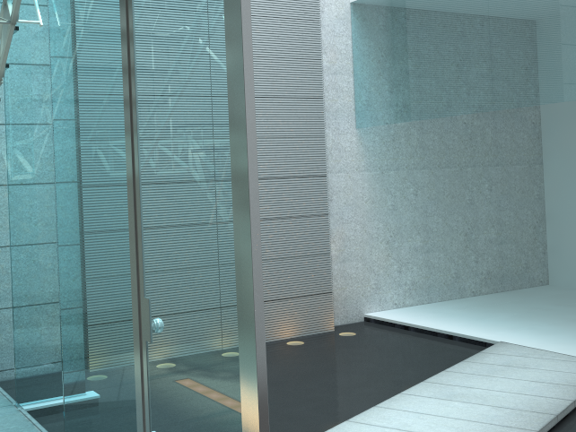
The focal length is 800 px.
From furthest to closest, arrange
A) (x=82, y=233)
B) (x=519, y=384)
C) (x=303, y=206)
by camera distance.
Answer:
(x=303, y=206)
(x=519, y=384)
(x=82, y=233)

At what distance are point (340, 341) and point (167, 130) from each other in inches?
152

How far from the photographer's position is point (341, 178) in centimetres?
665

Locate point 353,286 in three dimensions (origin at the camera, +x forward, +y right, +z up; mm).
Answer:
(6729, 546, -588)

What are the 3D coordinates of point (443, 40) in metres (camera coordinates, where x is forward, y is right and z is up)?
(5.74, 1.14, 1.28)

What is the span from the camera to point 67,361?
3.48 meters

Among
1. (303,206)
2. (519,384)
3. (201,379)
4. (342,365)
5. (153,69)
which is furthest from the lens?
(303,206)

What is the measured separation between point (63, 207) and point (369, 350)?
2.88 meters

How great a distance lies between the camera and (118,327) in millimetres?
2889

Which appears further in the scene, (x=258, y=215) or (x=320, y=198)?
(x=320, y=198)

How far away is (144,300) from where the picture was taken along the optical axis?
264cm

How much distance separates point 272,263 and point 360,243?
3.28 feet

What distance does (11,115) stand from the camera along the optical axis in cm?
418

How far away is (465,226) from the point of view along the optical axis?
7389 millimetres

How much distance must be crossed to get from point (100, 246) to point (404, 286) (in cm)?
438

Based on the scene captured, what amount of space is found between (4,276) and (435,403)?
246 centimetres

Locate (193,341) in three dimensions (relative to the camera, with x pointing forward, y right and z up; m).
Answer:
(2.33, -0.27, -0.36)

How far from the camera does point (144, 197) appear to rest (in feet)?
8.53

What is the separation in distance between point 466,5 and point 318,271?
2.31 m

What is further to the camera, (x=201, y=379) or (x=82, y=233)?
(x=82, y=233)

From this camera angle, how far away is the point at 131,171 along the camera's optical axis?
8.75 ft

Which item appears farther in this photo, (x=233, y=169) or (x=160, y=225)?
(x=160, y=225)

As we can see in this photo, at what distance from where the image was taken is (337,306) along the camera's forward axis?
6648 millimetres
